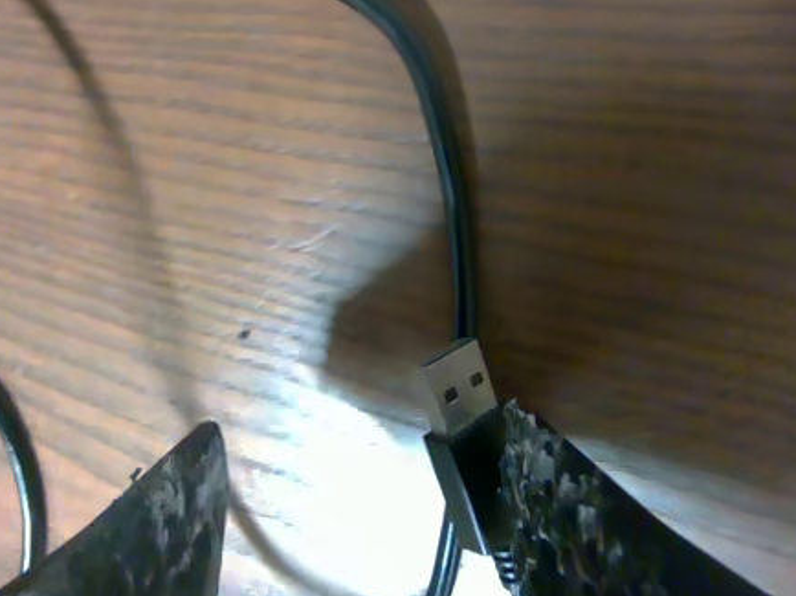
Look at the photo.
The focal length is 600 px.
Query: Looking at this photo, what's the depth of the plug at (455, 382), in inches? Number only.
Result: 4.0
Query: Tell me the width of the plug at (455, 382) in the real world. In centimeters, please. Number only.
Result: 1.3
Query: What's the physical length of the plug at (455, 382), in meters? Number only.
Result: 0.037
